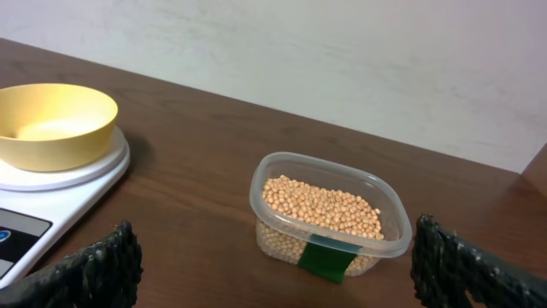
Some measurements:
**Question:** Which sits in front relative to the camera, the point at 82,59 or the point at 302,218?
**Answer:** point at 302,218

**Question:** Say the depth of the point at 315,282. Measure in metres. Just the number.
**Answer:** 0.271

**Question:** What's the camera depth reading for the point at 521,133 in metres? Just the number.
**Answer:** 0.591

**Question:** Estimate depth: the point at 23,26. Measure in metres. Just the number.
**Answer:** 0.579

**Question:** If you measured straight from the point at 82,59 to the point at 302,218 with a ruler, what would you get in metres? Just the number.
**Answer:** 0.629

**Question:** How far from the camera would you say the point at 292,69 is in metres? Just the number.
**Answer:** 0.572

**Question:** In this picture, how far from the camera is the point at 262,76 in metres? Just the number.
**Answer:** 0.586

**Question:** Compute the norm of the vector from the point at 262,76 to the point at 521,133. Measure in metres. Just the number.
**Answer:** 0.569

